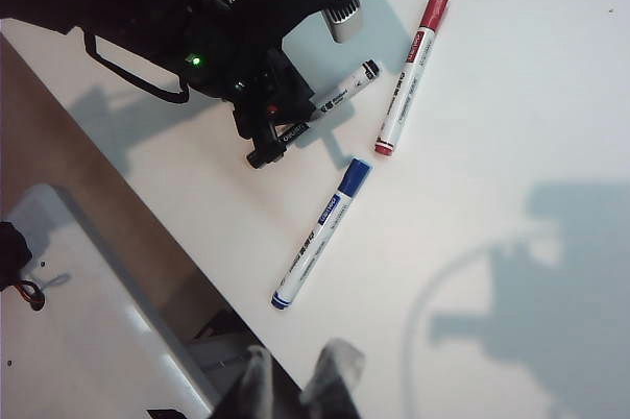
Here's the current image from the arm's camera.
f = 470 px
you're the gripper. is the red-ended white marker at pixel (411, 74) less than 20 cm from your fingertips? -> No.
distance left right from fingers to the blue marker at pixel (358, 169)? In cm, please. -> right 1.9
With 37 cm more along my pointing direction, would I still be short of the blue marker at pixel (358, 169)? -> No.
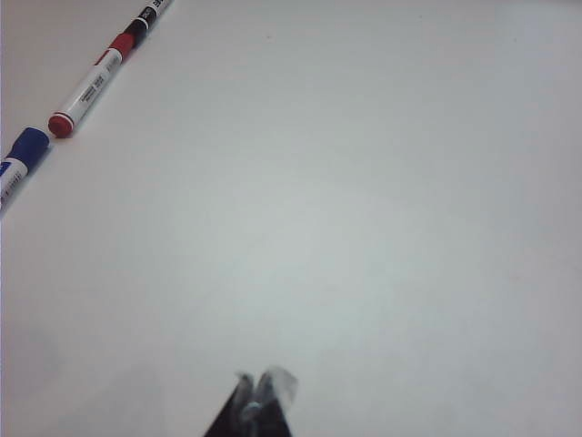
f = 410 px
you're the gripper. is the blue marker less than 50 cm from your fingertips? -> Yes.
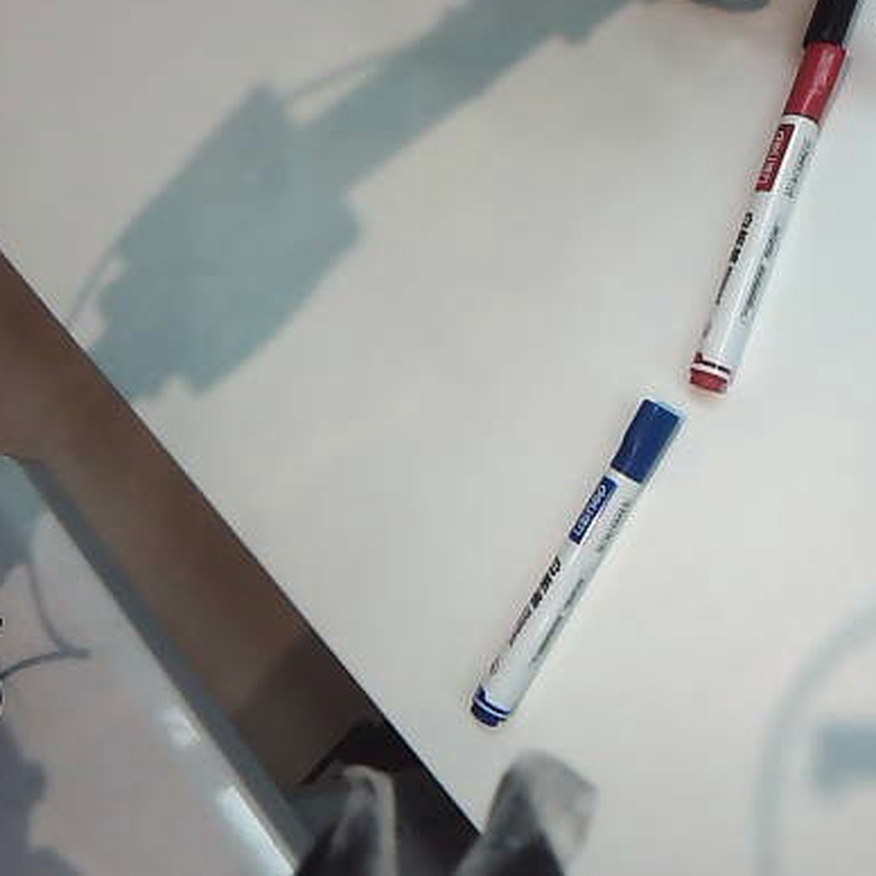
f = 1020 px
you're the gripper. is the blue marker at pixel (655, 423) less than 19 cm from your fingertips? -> No.
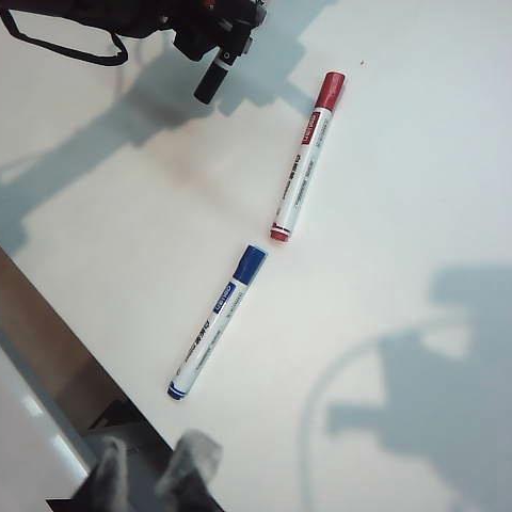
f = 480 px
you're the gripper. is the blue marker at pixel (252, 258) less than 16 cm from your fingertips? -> No.
